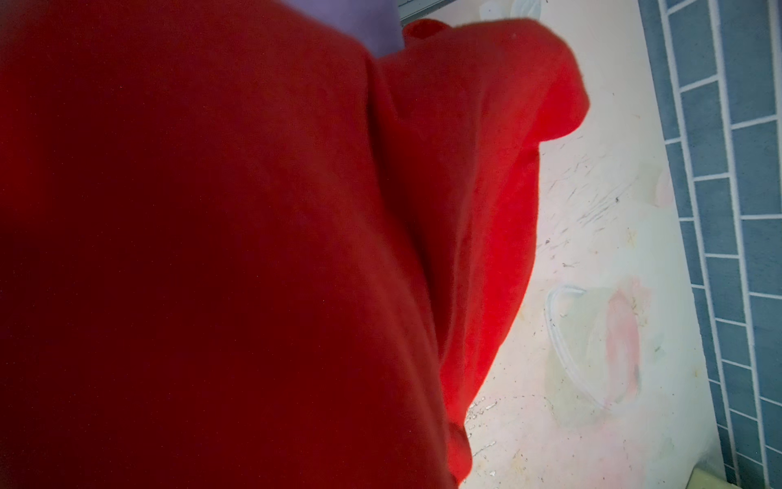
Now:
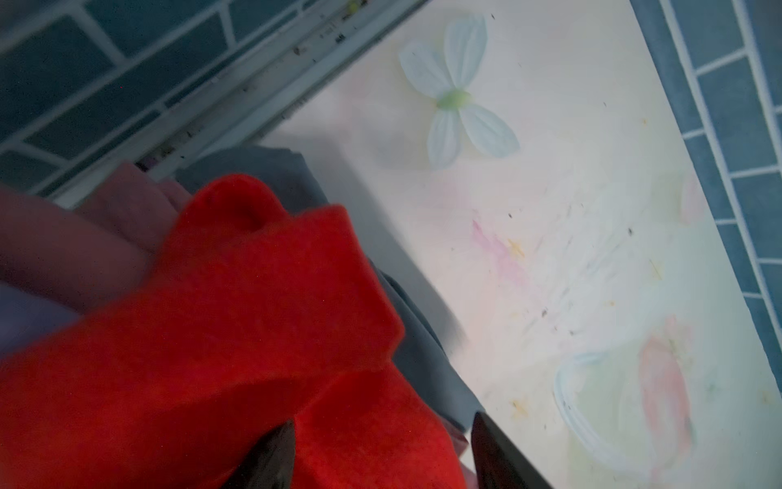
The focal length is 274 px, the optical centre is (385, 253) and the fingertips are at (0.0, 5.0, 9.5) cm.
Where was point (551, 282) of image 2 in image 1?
[556, 219]
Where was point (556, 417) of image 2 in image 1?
[543, 329]
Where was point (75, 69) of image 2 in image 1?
out of view
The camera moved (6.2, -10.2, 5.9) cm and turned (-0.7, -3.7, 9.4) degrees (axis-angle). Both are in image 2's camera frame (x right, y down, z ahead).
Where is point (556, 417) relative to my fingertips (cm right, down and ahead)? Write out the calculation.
Same point in image 1: (543, 329)
Lens distortion: small
Corrected for the turn = (543, 329) rotated by (0.7, 3.7, -9.4) degrees = (578, 299)
Disparity in y = 299 - 417 = -118 px
Pixels from centre = 299 - 253 = 46 px
Depth = (focal length · move down - pixels from centre · move ahead) / disparity = (274 · (-10.2) - 46 · 5.9) / (-118) = (-2794.8 - 271.4) / (-118) = -3066.2 / (-118) = 26.0 cm
Right of the camera ≈ 16.4 cm
Down from the camera ≈ 14.6 cm
Offset = (right, down, depth) - fingertips = (16.4, 14.6, 26.0) - (0.0, 5.0, 9.5) = (16.4, 9.6, 16.5) cm
Between the fingers? no
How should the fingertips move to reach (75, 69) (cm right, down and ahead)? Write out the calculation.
Same point in image 1: out of view, so can't triangulate
Depth by eye ≈ 13.2 cm
Right of the camera ≈ -14.9 cm
Down from the camera ≈ -8.3 cm
Offset = (right, down, depth) - fingertips = (-14.9, -8.3, 13.2) - (0.0, 5.0, 9.5) = (-14.9, -13.3, 3.7) cm
Between the fingers? no
